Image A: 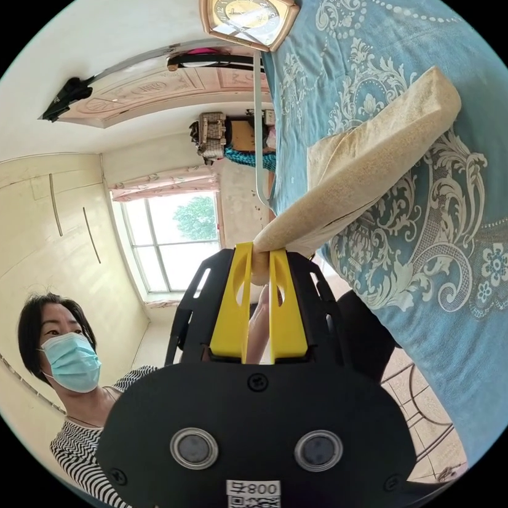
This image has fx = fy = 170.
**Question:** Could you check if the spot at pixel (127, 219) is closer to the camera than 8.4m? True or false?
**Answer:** true

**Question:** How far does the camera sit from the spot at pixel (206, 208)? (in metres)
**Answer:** 3.44m

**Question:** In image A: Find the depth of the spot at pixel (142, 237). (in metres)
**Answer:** 3.68m

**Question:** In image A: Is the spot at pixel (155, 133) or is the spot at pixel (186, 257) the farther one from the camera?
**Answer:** the spot at pixel (186, 257)

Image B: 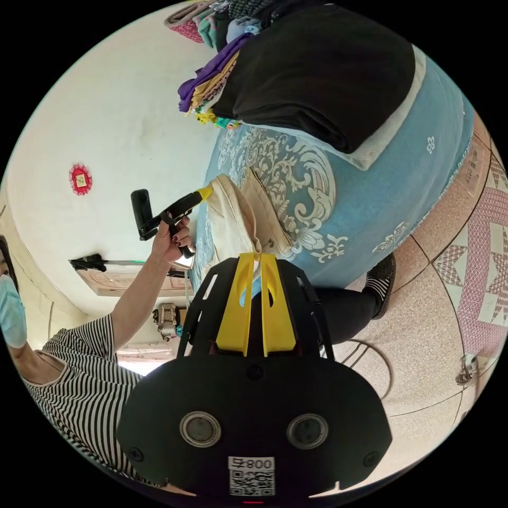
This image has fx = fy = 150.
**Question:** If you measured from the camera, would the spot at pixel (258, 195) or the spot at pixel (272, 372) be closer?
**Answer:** the spot at pixel (272, 372)

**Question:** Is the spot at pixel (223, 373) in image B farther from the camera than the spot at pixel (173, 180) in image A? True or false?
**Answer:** false

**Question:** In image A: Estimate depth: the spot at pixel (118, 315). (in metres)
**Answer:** 3.16m

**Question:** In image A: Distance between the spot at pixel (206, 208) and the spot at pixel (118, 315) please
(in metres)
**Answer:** 3.24m

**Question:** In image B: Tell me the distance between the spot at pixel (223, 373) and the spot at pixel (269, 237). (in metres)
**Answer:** 0.25m

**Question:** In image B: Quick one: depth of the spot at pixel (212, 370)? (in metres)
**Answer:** 0.04m

